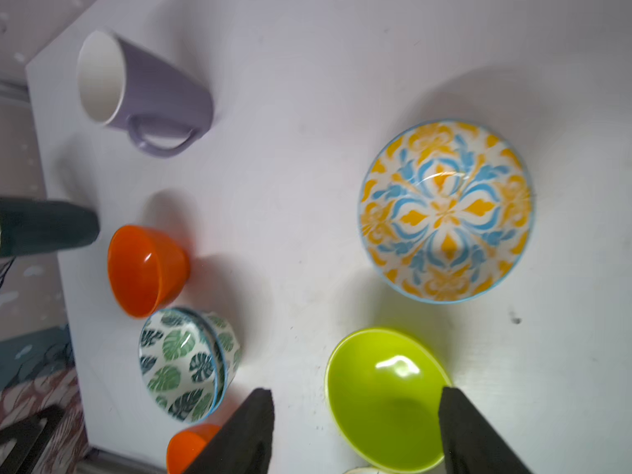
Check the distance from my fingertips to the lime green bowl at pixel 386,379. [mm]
185 millimetres
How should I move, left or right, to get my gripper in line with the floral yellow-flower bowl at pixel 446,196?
right
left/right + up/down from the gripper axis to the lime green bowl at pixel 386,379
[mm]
right 28 millimetres, down 136 millimetres
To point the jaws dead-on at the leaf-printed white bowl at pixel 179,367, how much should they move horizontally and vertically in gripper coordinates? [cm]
left 21.5 centimetres, down 18.7 centimetres
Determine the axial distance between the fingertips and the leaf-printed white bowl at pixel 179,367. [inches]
6.9 inches
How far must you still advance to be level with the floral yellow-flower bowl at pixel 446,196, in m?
0.161 metres
